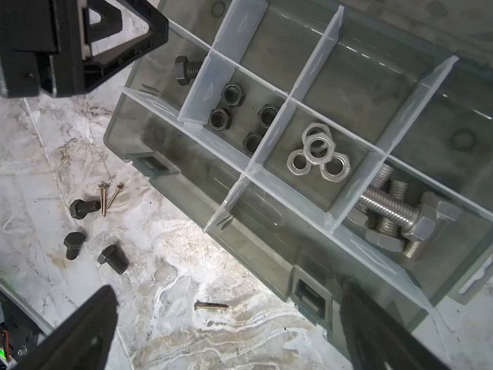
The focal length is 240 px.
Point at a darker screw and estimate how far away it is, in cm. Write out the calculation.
Location: (109, 256)
Endpoints: (102, 251), (126, 267)
Size in pixels = √((126 − 102)² + (267 − 251)²) = 29 px
Real size ≈ 3.5 cm
Depth = focal length × real size / size in pixels = 240 × 3.5 / 29 = 29.0 cm
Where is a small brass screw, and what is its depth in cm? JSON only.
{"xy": [211, 306], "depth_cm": 26.9}
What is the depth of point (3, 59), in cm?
9.9
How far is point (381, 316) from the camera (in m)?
0.075
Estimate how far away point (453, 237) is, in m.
0.169
